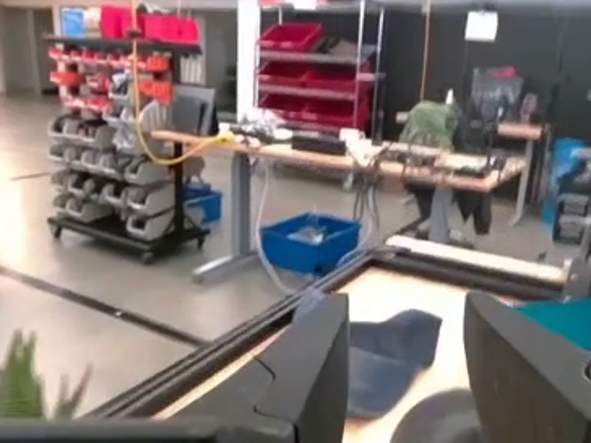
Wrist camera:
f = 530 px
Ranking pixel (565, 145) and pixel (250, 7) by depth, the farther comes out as pixel (250, 7).
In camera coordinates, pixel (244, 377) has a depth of 0.07m.
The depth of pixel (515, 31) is 4.33m.
